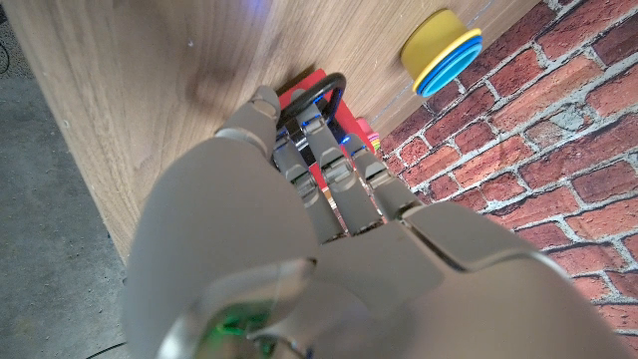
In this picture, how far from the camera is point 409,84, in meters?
That's 0.422 meters.

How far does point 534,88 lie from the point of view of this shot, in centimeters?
Approximately 49.7 centimeters.

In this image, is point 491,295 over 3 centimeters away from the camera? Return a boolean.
true

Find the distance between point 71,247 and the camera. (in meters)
Estimated at 0.669 meters.

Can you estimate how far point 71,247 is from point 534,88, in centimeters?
I get 129.7 centimeters.

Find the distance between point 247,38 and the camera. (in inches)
Around 5.7 inches.

